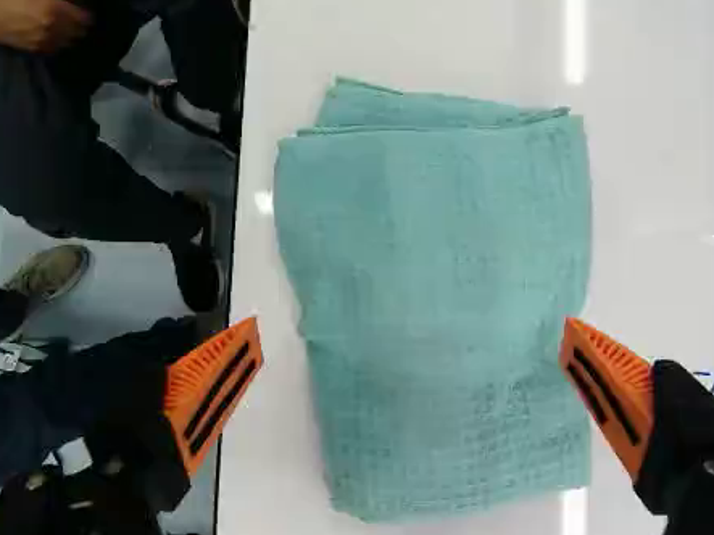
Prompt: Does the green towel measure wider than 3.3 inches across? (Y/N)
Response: Y

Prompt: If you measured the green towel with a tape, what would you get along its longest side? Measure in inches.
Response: 9.6 inches

